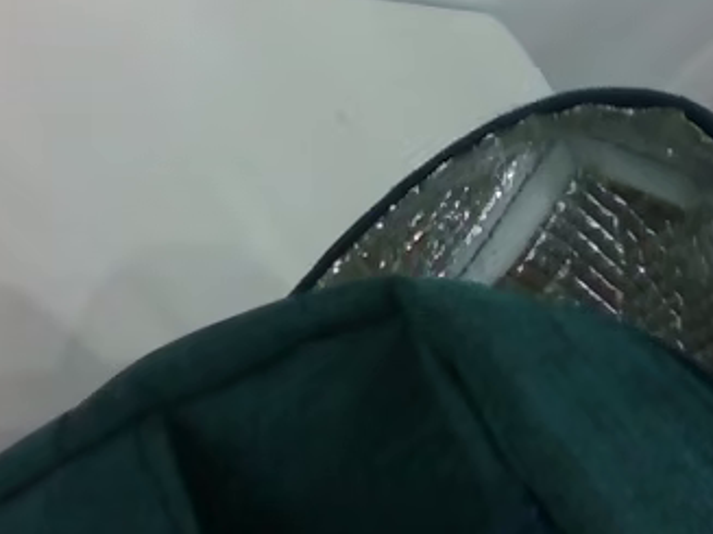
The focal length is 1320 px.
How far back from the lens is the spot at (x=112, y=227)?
428mm
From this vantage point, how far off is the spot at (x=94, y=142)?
447mm
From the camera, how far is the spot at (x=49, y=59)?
454mm
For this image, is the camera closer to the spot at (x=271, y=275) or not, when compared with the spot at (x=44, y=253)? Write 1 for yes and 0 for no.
0
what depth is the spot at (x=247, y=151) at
519mm
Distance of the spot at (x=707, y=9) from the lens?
1129mm
